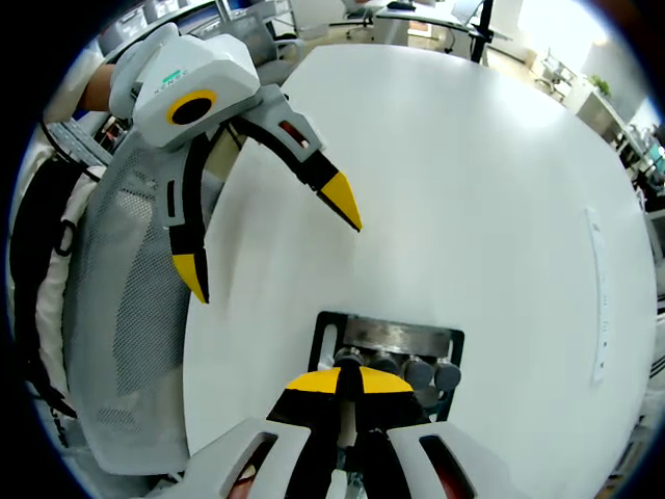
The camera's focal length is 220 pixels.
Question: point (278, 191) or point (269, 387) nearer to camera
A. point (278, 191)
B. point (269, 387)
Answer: B. point (269, 387)

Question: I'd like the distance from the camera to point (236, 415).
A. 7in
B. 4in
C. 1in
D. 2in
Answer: A. 7in

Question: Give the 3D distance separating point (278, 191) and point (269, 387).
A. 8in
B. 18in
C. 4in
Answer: A. 8in

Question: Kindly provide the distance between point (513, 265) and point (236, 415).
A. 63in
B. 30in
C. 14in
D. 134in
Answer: C. 14in

